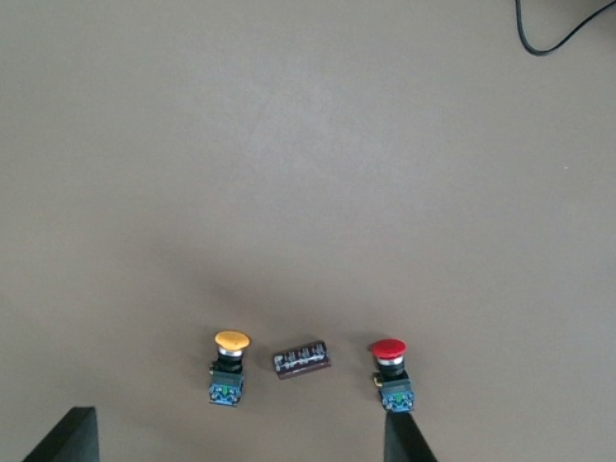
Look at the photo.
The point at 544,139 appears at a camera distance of 564 millimetres.
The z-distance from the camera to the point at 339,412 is 583 millimetres.
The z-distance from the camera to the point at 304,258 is 566 millimetres.
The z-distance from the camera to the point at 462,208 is 567 millimetres.
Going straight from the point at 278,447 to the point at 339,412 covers 86 millimetres.
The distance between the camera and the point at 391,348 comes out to 556 millimetres.
